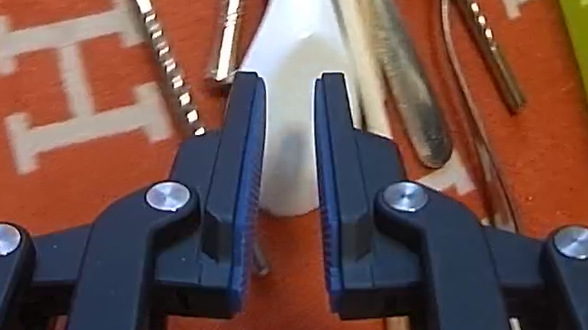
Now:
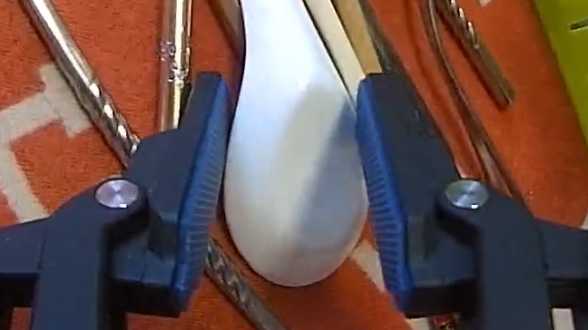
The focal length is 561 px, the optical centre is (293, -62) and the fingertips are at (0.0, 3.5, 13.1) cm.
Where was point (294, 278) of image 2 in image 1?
[281, 208]
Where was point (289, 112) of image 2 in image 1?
[291, 51]
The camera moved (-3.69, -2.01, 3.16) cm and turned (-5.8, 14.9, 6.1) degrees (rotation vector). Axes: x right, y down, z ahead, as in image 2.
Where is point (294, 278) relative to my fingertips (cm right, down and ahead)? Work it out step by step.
Match in image 1: (281, 208)
Lens distortion: significant, but it mostly cancels in the depth
Corrected for the turn = (281, 208) rotated by (5.8, -14.9, -6.1) degrees = (161, 156)
Disparity in x = 161 - 294 = -133 px
Pixels from centre = 161 - 293 = -132 px
Depth = (focal length * move right - pixels from centre * move ahead) / disparity = (561 * (-3.69) - (-132) * 3.16) / (-133) = (-2070.09 - (-417.12)) / (-133) = -1652.97 / (-133) = 12.4 cm
Right of the camera ~ 0.0 cm
Down from the camera ~ 8.7 cm
Offset = (right, down, depth) - fingertips = (0.0, 8.7, 12.4) - (0.0, 3.5, 13.1) = (0.0, 5.2, -0.7) cm
If I closed now, would that point be between the fingertips? no
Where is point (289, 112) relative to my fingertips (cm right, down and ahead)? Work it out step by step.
Match in image 1: (291, 51)
Lens distortion: small
Corrected for the turn = (291, 51) rotated by (5.8, -14.9, -6.1) degrees = (152, 3)
Disparity in x = 152 - 289 = -137 px
Pixels from centre = 152 - 293 = -141 px
Depth = (focal length * move right - pixels from centre * move ahead) / disparity = (561 * (-3.69) - (-141) * 3.16) / (-137) = (-2070.09 - (-445.56)) / (-137) = -1624.53 / (-137) = 11.9 cm
Right of the camera = (x - centre x) * depth / focal length = (289 - 293) * 11.9 / 561 = -0.1 cm
Down from the camera = (y - centre y) * depth / focal length = (112 - (-62)) * 11.9 / 561 = 3.7 cm
Offset = (right, down, depth) - fingertips = (-0.1, 3.7, 11.9) - (0.0, 3.5, 13.1) = (-0.1, 0.2, -1.2) cm
If I closed now, would that point be between the fingertips? yes
